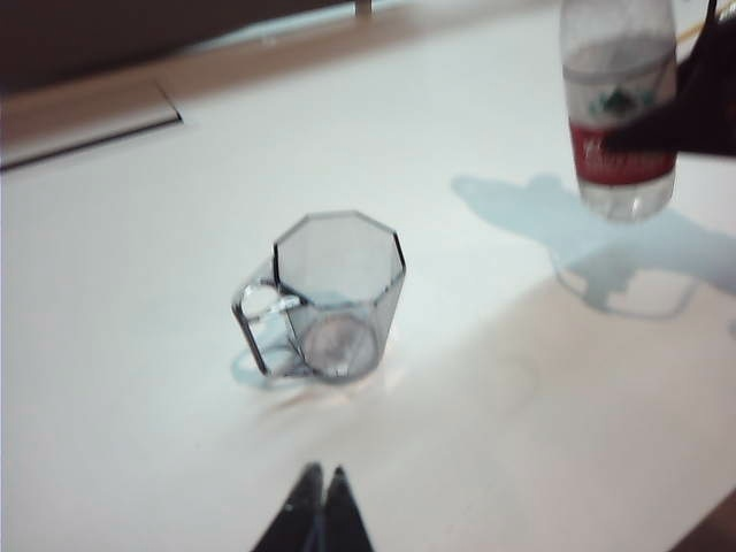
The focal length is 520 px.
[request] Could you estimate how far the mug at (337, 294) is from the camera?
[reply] 39.1 centimetres
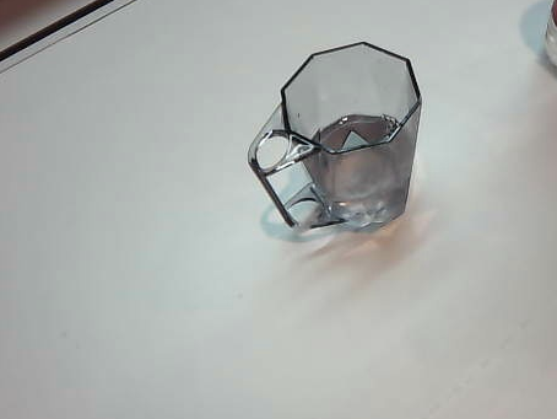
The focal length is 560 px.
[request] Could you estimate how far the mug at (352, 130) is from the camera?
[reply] 39.1 centimetres
